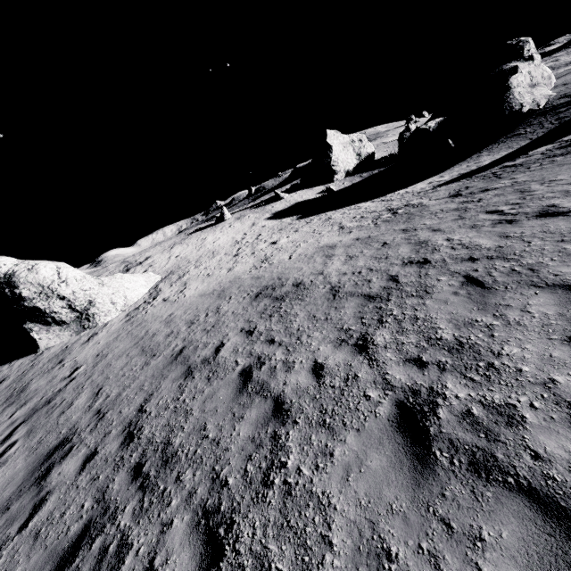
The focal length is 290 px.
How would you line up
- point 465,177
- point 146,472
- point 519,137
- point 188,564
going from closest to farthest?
1. point 188,564
2. point 146,472
3. point 465,177
4. point 519,137

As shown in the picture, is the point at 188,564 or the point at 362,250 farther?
the point at 362,250

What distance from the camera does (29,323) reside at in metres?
16.3

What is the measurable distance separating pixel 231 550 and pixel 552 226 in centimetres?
980

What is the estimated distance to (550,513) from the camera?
2.68m

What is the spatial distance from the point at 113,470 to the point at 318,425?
15.2 ft

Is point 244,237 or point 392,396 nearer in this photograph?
point 392,396

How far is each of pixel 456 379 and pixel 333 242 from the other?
12507 mm

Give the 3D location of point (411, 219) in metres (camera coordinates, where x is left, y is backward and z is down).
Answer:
(-6.36, -14.39, -3.31)

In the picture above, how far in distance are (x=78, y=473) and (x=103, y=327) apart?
472 inches

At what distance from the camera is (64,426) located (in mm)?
8711

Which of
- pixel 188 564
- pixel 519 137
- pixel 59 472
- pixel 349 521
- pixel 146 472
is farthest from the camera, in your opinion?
pixel 519 137

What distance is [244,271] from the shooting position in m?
17.2

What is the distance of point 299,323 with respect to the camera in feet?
27.8

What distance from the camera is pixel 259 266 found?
17219 mm

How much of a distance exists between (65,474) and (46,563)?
88.6 inches

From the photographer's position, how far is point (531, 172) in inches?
527

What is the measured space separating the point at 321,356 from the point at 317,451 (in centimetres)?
235

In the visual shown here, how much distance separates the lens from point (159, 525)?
4.43 m

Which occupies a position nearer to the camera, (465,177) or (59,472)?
(59,472)

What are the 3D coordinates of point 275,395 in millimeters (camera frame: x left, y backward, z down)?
(214, -5965, 2302)

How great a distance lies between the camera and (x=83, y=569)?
4.32m

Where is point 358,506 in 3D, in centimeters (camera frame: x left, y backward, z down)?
(-88, -346, 268)
